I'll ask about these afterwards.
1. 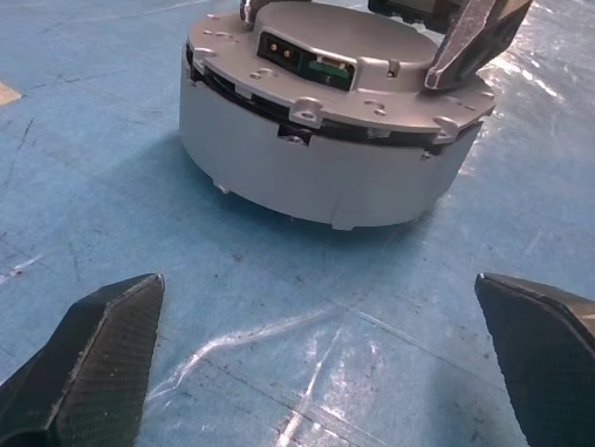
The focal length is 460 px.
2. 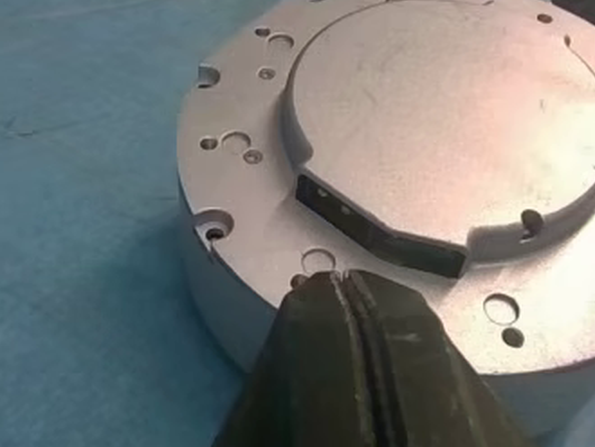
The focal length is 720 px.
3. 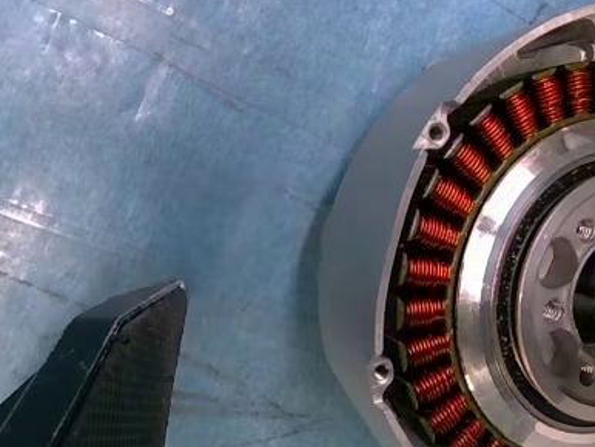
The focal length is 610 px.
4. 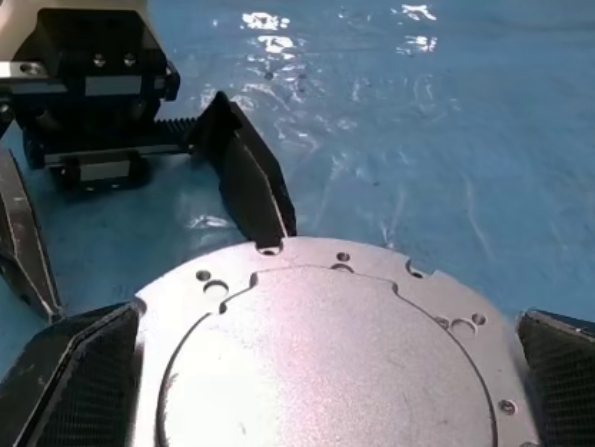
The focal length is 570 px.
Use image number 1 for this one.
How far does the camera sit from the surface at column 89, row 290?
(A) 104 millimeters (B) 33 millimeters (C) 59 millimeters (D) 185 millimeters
(A) 104 millimeters
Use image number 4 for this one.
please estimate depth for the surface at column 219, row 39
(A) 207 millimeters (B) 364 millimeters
(B) 364 millimeters
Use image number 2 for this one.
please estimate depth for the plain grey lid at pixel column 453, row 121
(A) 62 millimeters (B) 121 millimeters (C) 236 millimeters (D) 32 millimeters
(B) 121 millimeters
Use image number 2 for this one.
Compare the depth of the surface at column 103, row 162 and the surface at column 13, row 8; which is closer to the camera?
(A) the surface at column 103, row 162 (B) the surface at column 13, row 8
(A) the surface at column 103, row 162
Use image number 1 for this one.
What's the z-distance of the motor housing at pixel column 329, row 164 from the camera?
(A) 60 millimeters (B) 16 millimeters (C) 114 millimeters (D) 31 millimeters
(C) 114 millimeters
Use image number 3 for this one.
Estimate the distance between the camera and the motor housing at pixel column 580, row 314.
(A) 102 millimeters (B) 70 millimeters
(A) 102 millimeters
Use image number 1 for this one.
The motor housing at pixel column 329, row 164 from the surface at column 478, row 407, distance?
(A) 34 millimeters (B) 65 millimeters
(B) 65 millimeters
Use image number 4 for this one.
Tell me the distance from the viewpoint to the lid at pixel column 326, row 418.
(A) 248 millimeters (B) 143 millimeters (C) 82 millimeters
(C) 82 millimeters
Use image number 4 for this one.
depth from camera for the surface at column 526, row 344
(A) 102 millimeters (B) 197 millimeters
(A) 102 millimeters
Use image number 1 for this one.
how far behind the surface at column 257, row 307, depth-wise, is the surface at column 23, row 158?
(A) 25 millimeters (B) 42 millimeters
(A) 25 millimeters
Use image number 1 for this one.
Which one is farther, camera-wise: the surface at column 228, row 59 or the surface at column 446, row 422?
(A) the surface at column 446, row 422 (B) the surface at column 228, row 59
(B) the surface at column 228, row 59
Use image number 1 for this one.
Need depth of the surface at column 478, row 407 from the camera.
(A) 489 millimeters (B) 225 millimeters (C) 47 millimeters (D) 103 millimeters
(D) 103 millimeters
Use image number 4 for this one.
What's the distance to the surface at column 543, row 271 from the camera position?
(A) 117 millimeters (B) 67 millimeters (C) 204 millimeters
(C) 204 millimeters
